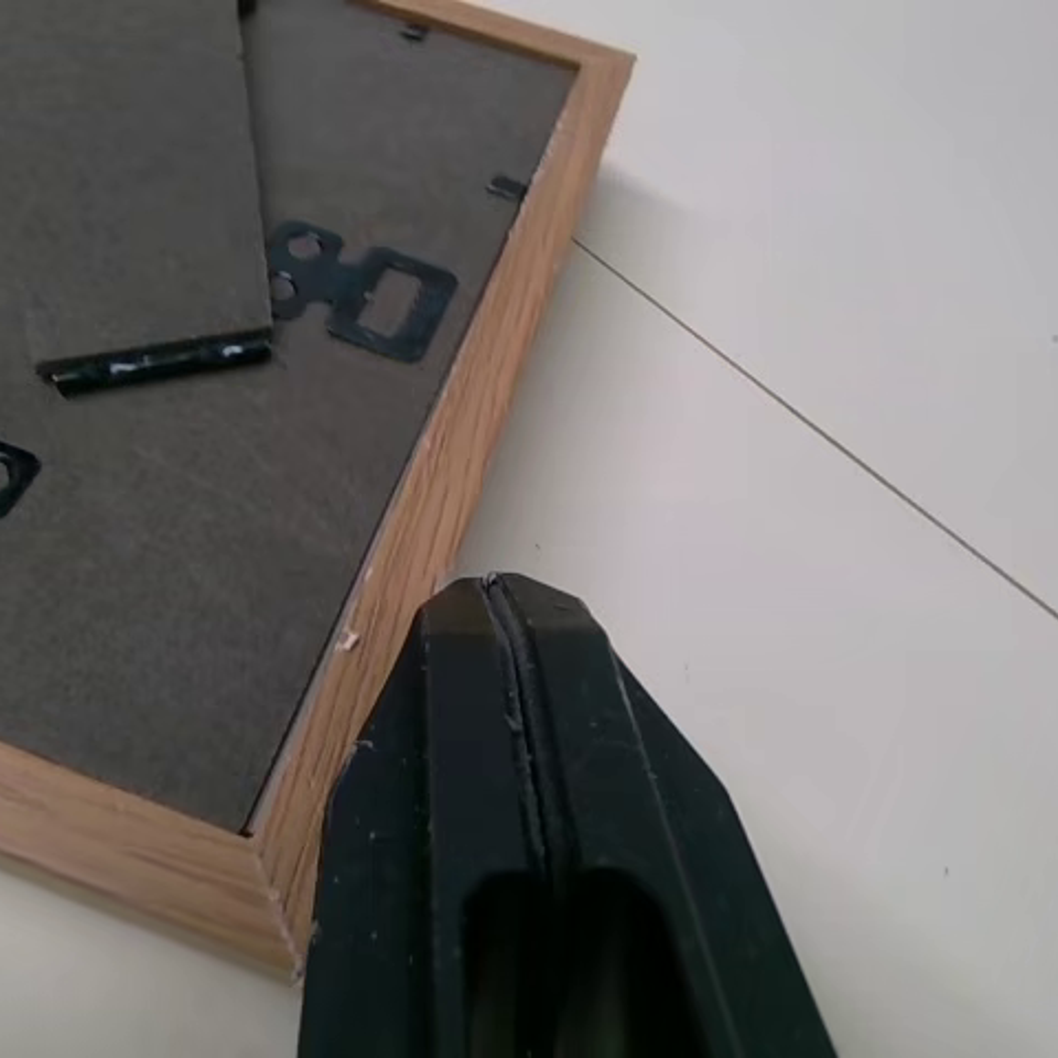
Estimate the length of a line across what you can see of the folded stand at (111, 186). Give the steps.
Actual size ≈ 4.2 cm
Opposite edges: (1, 200), (257, 168)
Apparent size = sqrt((257 - 1)^2 + (200 - 168)^2) = 258 px
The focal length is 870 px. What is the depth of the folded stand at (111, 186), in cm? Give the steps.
Distance from the camera = focal length * actual size / apparent size = 870 * 4.2 / 258 = 14.2 cm
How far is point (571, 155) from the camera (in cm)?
16.6
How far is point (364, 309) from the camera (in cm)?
13.9
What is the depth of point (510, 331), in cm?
13.9
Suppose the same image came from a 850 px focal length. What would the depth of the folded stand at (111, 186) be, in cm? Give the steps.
Distance from the camera = focal length * actual size / apparent size = 850 * 4.2 / 258 = 13.8 cm
